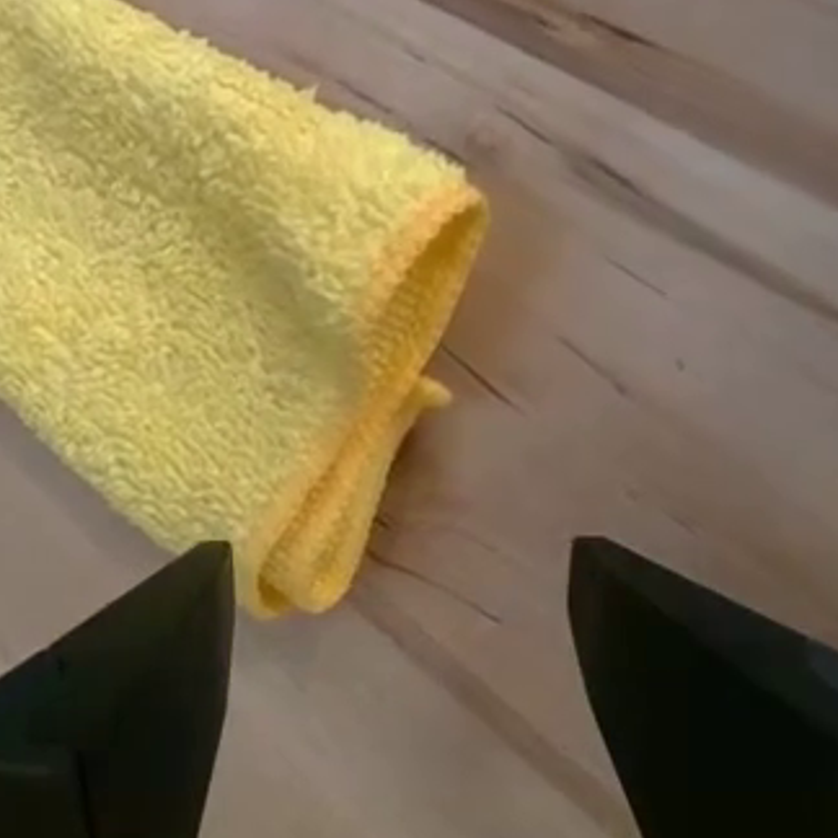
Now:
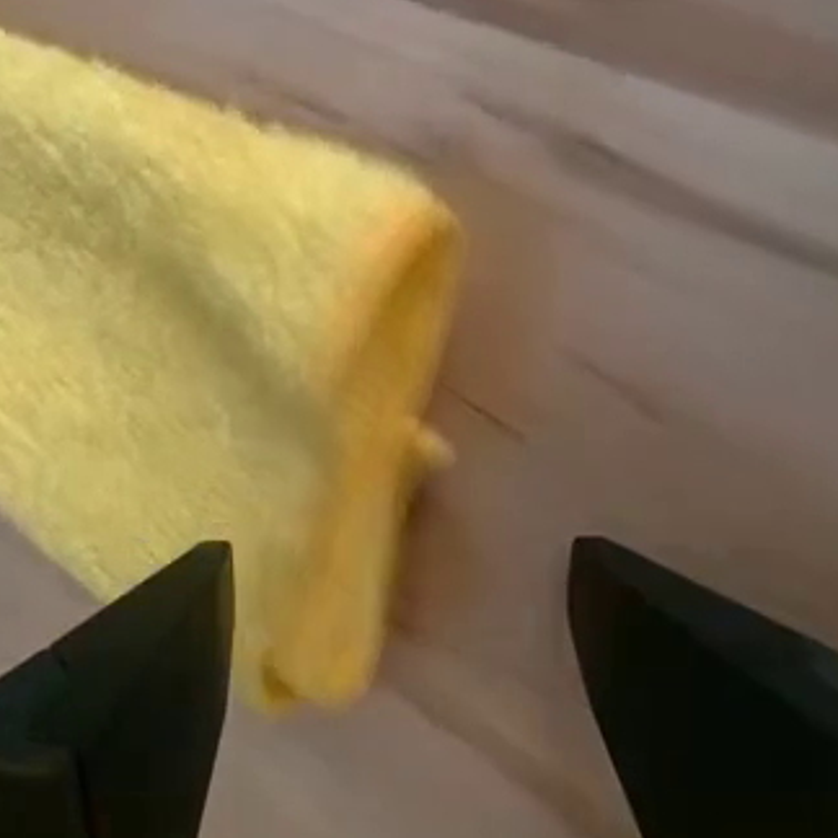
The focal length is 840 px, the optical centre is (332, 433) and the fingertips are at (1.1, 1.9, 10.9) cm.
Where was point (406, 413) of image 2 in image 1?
[415, 369]
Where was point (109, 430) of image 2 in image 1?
[149, 357]
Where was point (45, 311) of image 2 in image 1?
[99, 246]
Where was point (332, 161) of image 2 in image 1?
[392, 147]
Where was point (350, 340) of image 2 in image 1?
[385, 298]
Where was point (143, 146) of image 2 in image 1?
[230, 113]
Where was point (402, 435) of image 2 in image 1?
[408, 386]
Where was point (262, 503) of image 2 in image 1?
[285, 430]
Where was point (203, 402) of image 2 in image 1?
[240, 339]
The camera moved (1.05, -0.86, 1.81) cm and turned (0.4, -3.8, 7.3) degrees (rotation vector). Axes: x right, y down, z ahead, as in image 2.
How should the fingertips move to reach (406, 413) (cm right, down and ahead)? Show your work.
Same point in image 1: (415, 369)
Lens distortion: small
Corrected for the turn = (415, 369) rotated by (-0.4, 3.8, -7.3) degrees = (463, 361)
Shift in x = 463 - 406 = 57 px
Pixels from centre = 463 - 332 = 131 px
Depth = (focal length * move right - pixels from centre * move ahead) / shift = (840 * 1.05 - 131 * 1.81) / 57 = (882 - 237.11) / 57 = 644.89 / 57 = 11.3 cm
Right of the camera = (x - centre x) * depth / focal length = (406 - 332) * 11.3 / 840 = 1.0 cm
Down from the camera = (y - centre y) * depth / focal length = (413 - 433) * 11.3 / 840 = -0.3 cm
Offset = (right, down, depth) - fingertips = (1.0, -0.3, 11.3) - (1.1, 1.9, 10.9) = (-0.1, -2.2, 0.4) cm
If I closed now, would that point be between the fingertips? no
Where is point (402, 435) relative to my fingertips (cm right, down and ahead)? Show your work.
Same point in image 1: (408, 386)
Lens distortion: small
Corrected for the turn = (408, 386) rotated by (-0.4, 3.8, -7.3) degrees = (458, 379)
Shift in x = 458 - 402 = 56 px
Pixels from centre = 458 - 332 = 126 px
Depth = (focal length * move right - pixels from centre * move ahead) / shift = (840 * 1.05 - 126 * 1.81) / 56 = (882 - 228.06) / 56 = 653.94 / 56 = 11.7 cm
Right of the camera = (x - centre x) * depth / focal length = (402 - 332) * 11.7 / 840 = 1.0 cm
Down from the camera = (y - centre y) * depth / focal length = (435 - 433) * 11.7 / 840 = 0.0 cm
Offset = (right, down, depth) - fingertips = (1.0, 0.0, 11.7) - (1.1, 1.9, 10.9) = (-0.1, -1.9, 0.8) cm
If I closed now, would that point be between the fingertips? maybe
